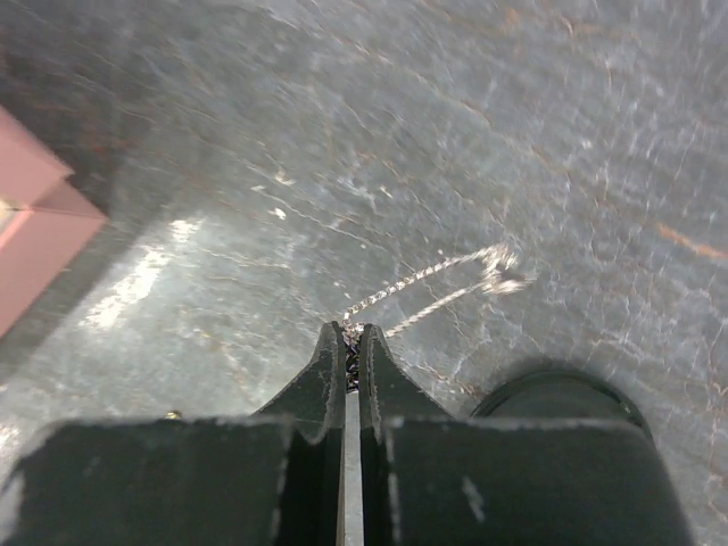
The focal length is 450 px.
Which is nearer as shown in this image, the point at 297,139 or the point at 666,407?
the point at 297,139

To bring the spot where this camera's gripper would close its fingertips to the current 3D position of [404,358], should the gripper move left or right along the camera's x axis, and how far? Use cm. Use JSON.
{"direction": "right", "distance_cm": 3.3}

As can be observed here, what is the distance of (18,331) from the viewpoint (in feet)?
1.020

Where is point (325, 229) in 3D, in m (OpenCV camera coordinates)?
(-0.026, -0.032, 0.316)

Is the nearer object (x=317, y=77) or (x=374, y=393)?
(x=374, y=393)

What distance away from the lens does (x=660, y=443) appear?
1.094ft

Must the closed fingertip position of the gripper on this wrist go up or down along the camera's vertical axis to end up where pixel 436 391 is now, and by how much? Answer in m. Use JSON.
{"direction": "down", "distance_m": 0.065}

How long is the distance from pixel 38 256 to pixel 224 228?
0.370 feet

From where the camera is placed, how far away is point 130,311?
0.313 meters

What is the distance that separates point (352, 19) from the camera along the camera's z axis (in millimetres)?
308

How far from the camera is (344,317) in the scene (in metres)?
0.320

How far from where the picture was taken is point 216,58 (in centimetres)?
30.6

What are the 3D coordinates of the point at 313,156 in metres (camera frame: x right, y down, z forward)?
(-0.034, -0.083, 0.312)

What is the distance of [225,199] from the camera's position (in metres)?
0.312

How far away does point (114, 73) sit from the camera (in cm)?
30.4

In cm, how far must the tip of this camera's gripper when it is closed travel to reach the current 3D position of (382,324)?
17.3

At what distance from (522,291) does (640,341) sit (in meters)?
0.099

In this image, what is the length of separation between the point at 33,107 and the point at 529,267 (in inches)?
14.40

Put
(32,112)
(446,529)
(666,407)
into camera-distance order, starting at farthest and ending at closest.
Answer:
(666,407) → (32,112) → (446,529)

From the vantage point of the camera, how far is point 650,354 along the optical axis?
32.9 centimetres

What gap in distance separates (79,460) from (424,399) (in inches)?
2.53

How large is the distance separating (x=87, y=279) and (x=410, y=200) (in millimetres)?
235

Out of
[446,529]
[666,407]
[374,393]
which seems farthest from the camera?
[666,407]

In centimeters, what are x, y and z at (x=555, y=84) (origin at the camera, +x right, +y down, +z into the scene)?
(13.9, -13.6, 31.6)

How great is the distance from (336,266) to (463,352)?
11.1cm

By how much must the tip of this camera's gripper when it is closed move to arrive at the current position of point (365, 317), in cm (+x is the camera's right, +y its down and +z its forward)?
(0.5, 1.1, 17.1)

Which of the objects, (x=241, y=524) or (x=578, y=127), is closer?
(x=241, y=524)
